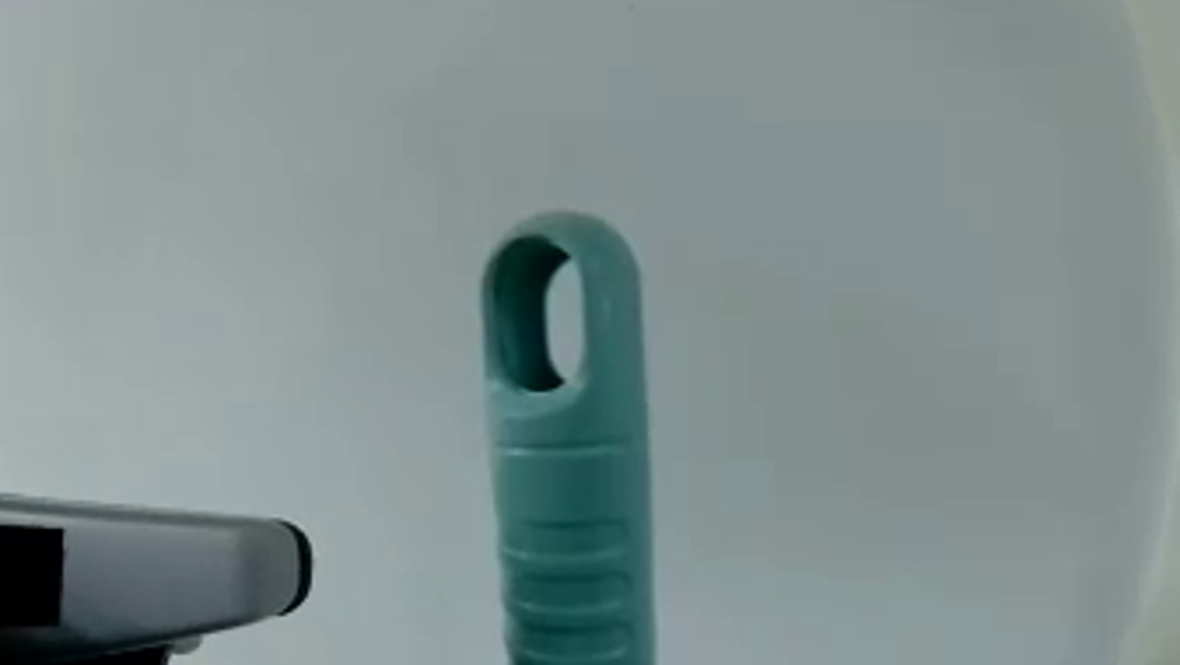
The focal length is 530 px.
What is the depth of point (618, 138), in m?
0.207
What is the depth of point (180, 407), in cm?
26.9
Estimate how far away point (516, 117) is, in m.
0.214
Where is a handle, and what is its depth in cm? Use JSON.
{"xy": [572, 467], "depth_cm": 7.5}
